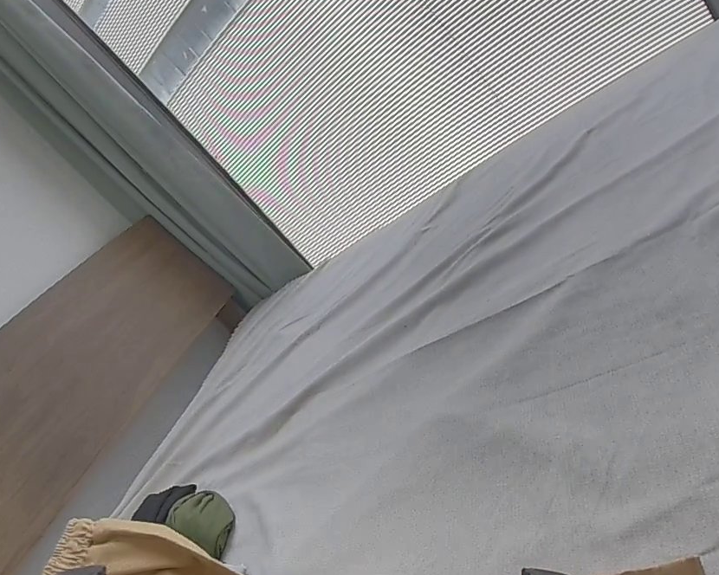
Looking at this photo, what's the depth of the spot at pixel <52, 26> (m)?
Approx. 1.081 m
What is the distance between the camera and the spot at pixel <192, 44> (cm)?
Approx. 122.5 cm
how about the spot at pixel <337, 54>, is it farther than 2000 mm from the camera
Nope
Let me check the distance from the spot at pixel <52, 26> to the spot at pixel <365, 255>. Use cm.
Approx. 117.1 cm
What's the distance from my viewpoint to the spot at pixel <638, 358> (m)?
Approx. 0.310 m
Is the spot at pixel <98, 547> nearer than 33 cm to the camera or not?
Yep
